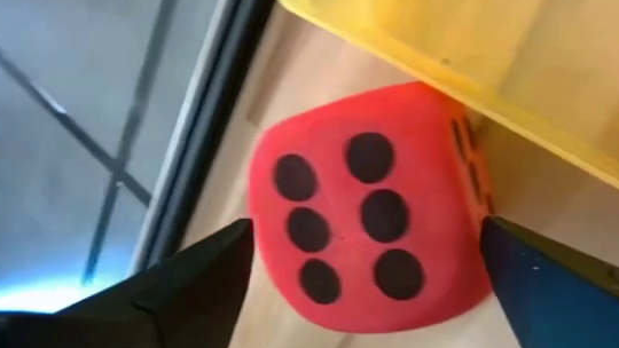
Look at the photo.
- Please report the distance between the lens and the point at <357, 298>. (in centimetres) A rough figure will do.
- About 12 cm
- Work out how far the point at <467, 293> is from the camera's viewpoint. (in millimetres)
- About 111 mm
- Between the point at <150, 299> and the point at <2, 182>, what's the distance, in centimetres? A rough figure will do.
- About 306 cm
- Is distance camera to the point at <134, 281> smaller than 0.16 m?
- Yep
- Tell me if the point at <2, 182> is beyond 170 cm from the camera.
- Yep
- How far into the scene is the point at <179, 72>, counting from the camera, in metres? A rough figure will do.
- About 1.12 m
